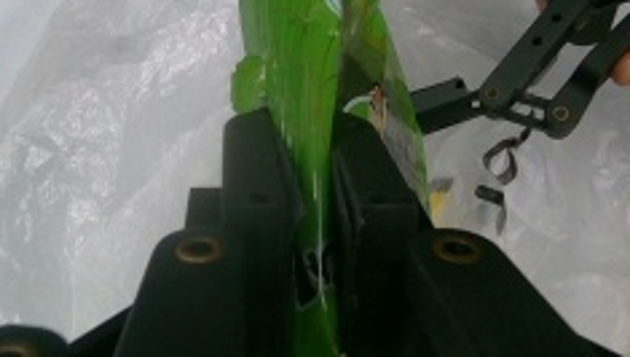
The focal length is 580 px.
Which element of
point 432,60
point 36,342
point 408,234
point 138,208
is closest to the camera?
point 36,342

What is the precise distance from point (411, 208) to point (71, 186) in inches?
8.56

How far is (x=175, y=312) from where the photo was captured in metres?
0.062

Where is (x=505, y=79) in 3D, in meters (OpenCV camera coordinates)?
(0.066, -0.035, 0.212)

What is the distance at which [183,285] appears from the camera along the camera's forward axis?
0.216 ft

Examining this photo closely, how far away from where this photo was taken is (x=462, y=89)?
0.740ft

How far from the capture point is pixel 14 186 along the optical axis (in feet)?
0.822

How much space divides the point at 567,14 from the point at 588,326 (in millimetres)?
184

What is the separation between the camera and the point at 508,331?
0.063 metres

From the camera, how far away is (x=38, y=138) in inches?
10.13

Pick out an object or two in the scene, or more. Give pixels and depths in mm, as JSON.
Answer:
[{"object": "green packet", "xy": [309, 55], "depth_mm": 93}]

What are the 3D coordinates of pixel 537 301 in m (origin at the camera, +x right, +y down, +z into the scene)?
(0.023, 0.013, 0.067)

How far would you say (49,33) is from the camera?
0.269 meters

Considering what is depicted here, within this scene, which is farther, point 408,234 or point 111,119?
point 111,119

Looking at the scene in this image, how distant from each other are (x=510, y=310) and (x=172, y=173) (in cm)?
22.3

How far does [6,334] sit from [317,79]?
0.187ft

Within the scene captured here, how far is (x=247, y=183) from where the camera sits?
0.083 m

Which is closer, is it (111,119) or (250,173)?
(250,173)
